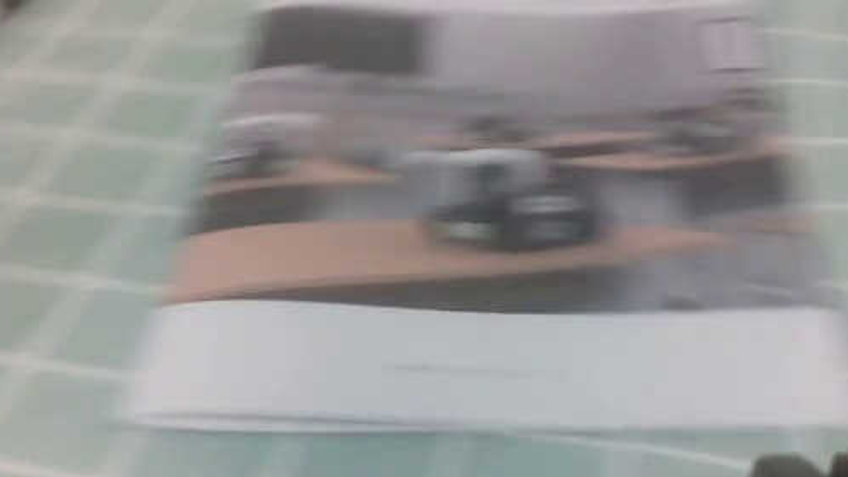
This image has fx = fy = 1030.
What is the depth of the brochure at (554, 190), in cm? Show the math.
Physical size ≈ 21.5 cm
Edges: (204, 190), (802, 190)
Size in the image = 802 - 204 = 598 px
Distance = focal length · physical size / size in the image = 1030 · 21.5 / 598 = 37.0 cm
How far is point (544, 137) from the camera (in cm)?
39.8
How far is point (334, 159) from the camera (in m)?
0.390
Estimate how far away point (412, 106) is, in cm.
41.4
